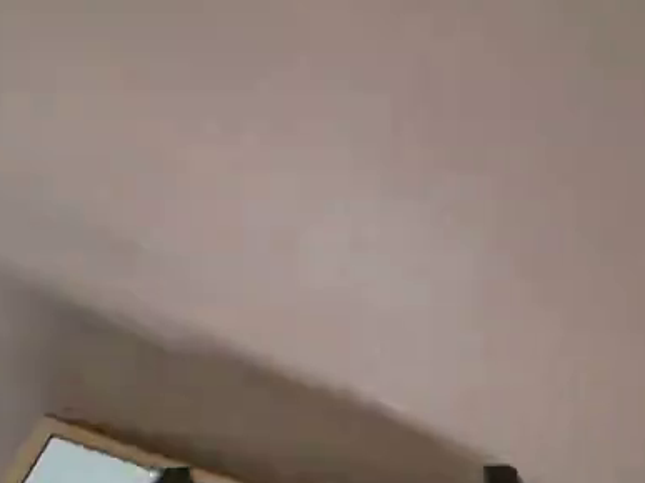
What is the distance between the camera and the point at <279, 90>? 30.8 cm.
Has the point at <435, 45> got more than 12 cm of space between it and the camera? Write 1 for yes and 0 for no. 1
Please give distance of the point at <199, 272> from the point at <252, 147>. 8.8 cm.
